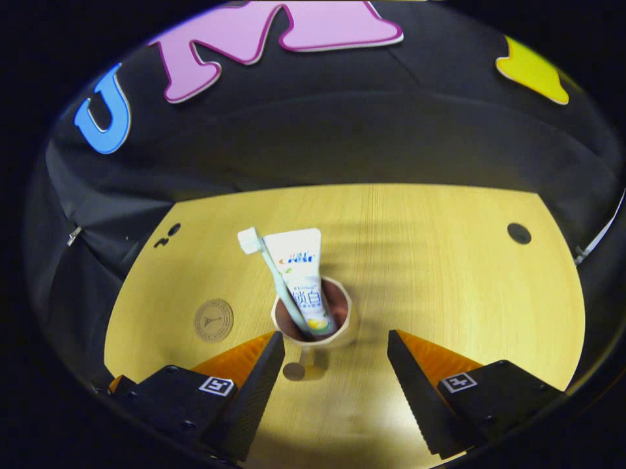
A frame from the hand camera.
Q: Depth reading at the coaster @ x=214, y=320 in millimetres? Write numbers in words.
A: three hundred nine millimetres
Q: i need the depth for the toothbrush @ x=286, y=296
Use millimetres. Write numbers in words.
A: one hundred seventy-three millimetres
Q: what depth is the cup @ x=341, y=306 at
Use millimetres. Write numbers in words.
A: two hundred five millimetres
